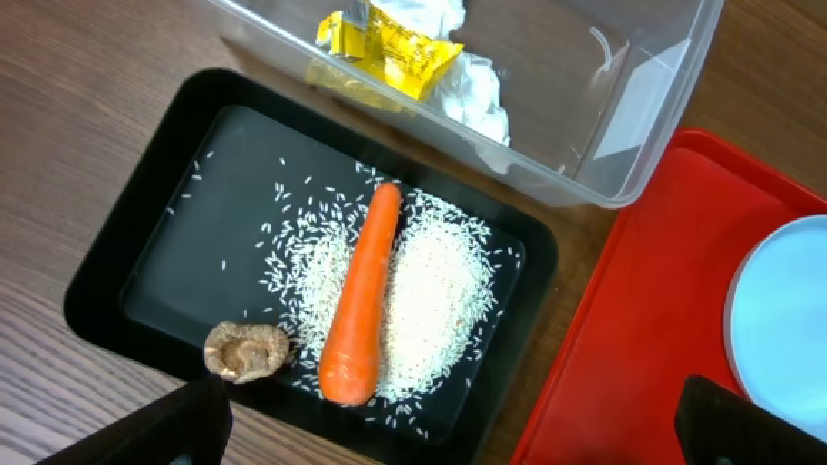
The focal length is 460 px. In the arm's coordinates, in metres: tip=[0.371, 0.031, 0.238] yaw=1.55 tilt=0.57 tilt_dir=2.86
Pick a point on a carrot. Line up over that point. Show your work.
Carrot: pixel (350, 360)
Spot straight below the gripper: (401, 312)
Error right in the image ≈ -0.033 m
Error up in the image ≈ -0.028 m
Image right, in the arm's axes = (cos(yaw), sin(yaw)) = (cos(1.55), sin(1.55)) = (0.021, 1.000)
Image up, in the arm's axes = (-sin(yaw), cos(yaw)) = (-1.000, 0.021)
Move = error right × image right + error up × image up = -0.033 × (0.021, 1.000) + (-0.028) × (-1.000, 0.021) = (0.027, -0.034) m
New position = tip + move = (0.371, 0.031) + (0.027, -0.034) = (0.398, -0.003) m
Distance to move = √(0.027² + (-0.034)²) = 0.043 m
Lined up already (within 0.02 m)? 0.043 ≥ 0.02, so no
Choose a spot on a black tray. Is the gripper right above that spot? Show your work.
Black tray: pixel (153, 291)
Spot straight below the gripper: (401, 312)
Error right in the image ≈ -0.168 m
Error up in the image ≈ 0.014 m
Image right, in the arm's axes = (cos(yaw), sin(yaw)) = (cos(1.55), sin(1.55)) = (0.021, 1.000)
Image up, in the arm's axes = (-sin(yaw), cos(yaw)) = (-1.000, 0.021)
Move = error right × image right + error up × image up = -0.168 × (0.021, 1.000) + 0.014 × (-1.000, 0.021) = (-0.018, -0.168) m
New position = tip + move = (0.371, 0.031) + (-0.018, -0.168) = (0.353, -0.137) m
Distance to move = √((-0.018)² + (-0.168)²) = 0.169 m
Lined up (within 0.02 m)? 0.169 ≥ 0.02, so no
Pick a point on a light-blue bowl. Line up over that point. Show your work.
Light-blue bowl: pixel (819, 305)
Spot straight below the gripper: (401, 312)
Error right in the image ≈ 0.359 m
Error up in the image ≈ 0.002 m
Image right, in the arm's axes = (cos(yaw), sin(yaw)) = (cos(1.55), sin(1.55)) = (0.021, 1.000)
Image up, in the arm's axes = (-sin(yaw), cos(yaw)) = (-1.000, 0.021)
Move = error right × image right + error up × image up = 0.359 × (0.021, 1.000) + 0.002 × (-1.000, 0.021) = (0.006, 0.359) m
New position = tip + move = (0.371, 0.031) + (0.006, 0.359) = (0.377, 0.390) m
Distance to move = √(0.006² + 0.359²) = 0.359 m
Lined up already (within 0.02 m)? 0.359 ≥ 0.02, so no
